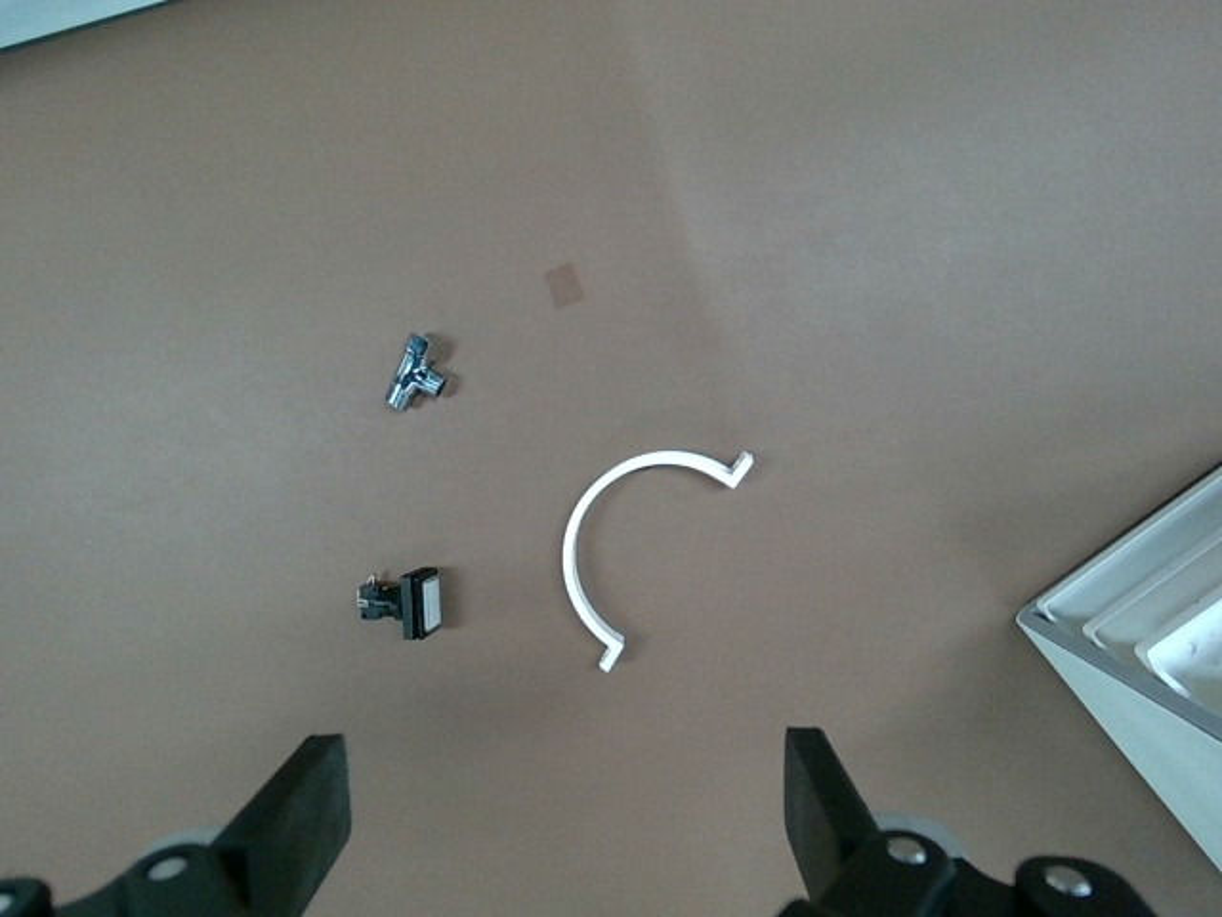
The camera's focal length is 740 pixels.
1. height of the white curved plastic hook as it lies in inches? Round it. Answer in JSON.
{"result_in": 1}
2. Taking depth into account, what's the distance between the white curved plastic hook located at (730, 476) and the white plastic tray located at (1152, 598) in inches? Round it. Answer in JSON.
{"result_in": 11}
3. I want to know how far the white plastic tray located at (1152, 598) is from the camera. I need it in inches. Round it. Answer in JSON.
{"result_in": 19}
